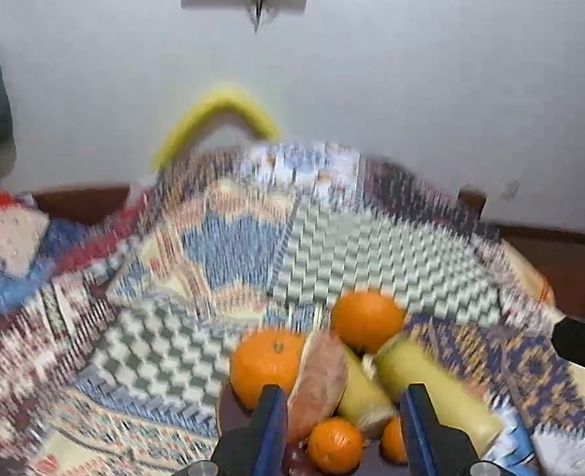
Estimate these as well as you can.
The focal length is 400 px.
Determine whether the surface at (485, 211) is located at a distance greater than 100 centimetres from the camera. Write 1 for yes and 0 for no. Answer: 1
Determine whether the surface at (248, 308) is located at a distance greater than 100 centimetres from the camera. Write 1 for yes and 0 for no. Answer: 0
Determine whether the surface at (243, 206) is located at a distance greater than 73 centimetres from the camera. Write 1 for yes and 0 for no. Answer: 0
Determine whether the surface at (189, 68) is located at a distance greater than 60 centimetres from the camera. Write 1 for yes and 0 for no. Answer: 1
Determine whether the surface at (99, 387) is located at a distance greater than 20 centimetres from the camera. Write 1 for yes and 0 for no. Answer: 1
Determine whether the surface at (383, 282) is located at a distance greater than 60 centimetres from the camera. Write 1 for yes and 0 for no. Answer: 0
